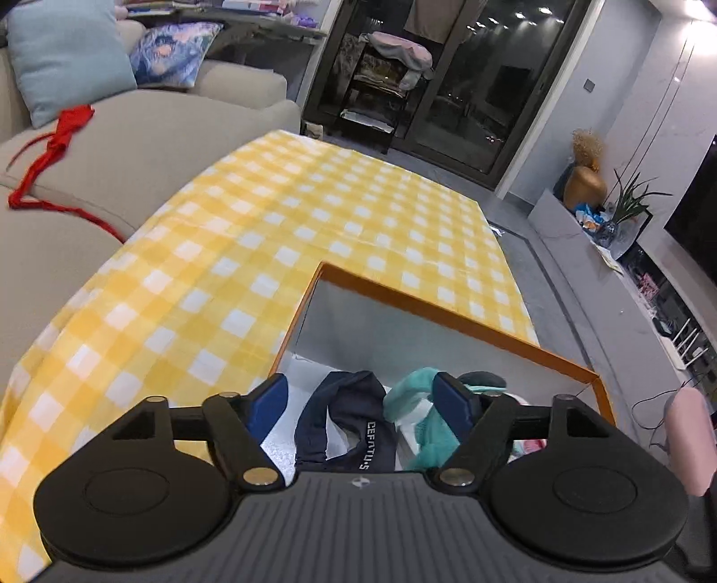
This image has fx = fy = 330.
Give me the depth of the surface at (488, 171). I need it in cm.
246 centimetres
distance from camera to the orange-rimmed box @ (447, 310)? I need it in cm.
25 centimetres
Pick the nearer of the yellow checked tablecloth @ (269, 232) and the dark shelf rack @ (380, 90).
the yellow checked tablecloth
Please tell me the depth of the surface at (598, 385) as seen from the camera. I need it in cm.
26 centimetres
Estimate the camera's range to the surface at (517, 84). I need it in cm.
196 centimetres
Estimate depth: the surface at (159, 254). I need it in cm.
33 centimetres
